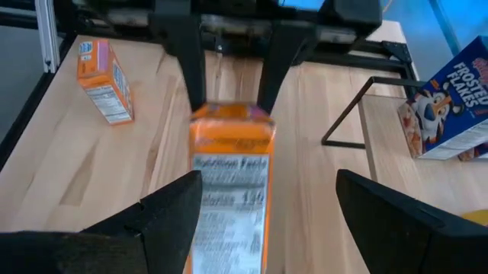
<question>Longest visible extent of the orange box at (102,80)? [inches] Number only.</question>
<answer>5.4</answer>
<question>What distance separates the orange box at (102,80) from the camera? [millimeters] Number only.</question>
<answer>339</answer>
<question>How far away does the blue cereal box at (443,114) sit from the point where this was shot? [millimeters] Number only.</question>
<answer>253</answer>
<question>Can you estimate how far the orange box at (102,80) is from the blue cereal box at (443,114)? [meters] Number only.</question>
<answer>0.417</answer>
